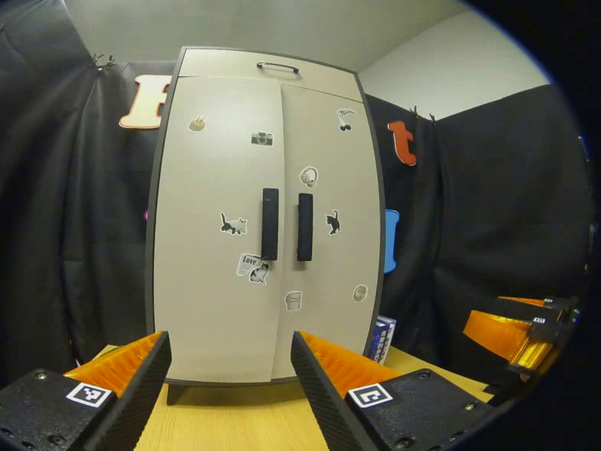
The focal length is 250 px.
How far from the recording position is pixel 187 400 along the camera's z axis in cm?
40.8

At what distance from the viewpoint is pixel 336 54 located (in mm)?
1677

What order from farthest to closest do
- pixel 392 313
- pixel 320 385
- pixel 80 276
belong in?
1. pixel 392 313
2. pixel 80 276
3. pixel 320 385

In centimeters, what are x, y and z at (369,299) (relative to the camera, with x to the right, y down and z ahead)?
(16.4, 18.2, 51.7)

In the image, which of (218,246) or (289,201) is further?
(289,201)

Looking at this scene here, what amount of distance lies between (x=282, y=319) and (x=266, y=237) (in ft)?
0.614

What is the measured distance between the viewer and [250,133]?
0.460 metres

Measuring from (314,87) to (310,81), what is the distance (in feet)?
0.091

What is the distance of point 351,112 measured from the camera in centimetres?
56.1

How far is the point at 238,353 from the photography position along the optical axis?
0.404 m

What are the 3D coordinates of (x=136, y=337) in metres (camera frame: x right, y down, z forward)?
(-0.549, 0.464, 0.637)

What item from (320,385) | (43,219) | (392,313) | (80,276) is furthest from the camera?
(392,313)

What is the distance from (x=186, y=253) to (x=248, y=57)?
592 mm

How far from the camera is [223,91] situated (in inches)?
17.89

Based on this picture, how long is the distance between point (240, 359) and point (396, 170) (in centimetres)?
103.0

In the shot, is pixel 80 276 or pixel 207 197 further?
pixel 80 276

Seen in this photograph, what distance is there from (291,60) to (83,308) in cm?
109.3

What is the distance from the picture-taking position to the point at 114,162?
2.071 ft

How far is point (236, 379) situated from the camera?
0.398 metres

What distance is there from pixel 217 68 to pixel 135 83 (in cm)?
50.6

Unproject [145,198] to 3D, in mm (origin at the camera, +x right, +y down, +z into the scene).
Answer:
(-504, -106, 687)

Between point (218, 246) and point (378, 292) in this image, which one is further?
point (378, 292)

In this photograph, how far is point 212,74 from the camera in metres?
0.464
